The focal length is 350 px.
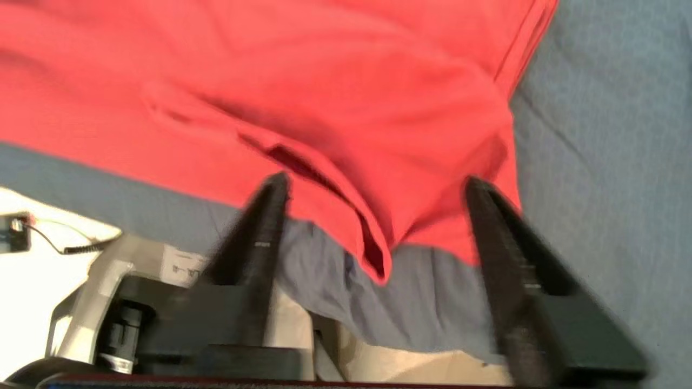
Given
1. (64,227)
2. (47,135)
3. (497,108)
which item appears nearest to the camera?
(497,108)

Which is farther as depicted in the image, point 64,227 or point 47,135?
point 64,227

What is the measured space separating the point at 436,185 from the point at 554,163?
0.235 feet

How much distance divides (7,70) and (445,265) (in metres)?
0.333

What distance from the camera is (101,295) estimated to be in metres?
0.608

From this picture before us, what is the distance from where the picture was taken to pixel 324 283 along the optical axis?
0.245 metres

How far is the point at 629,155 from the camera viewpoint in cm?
19.3

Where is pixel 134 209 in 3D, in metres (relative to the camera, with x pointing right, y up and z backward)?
(-0.172, -0.011, -0.278)

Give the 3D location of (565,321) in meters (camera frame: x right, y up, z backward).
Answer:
(0.044, -0.025, -0.069)

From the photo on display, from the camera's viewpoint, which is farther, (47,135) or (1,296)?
(1,296)

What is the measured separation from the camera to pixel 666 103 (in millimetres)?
190

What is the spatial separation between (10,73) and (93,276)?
1.616ft

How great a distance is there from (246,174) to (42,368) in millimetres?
436

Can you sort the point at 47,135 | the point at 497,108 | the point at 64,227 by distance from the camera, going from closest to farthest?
1. the point at 497,108
2. the point at 47,135
3. the point at 64,227

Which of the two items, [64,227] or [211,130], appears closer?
[211,130]

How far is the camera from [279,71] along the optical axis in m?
0.196

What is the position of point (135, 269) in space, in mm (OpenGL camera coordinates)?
(-392, -135, -636)

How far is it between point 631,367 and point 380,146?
151 millimetres

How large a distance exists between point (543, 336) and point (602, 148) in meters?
0.173

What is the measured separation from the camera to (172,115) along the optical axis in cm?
21.7

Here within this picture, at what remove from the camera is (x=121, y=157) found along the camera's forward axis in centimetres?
24.0

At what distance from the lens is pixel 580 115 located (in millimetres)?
198

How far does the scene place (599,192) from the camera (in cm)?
19.6
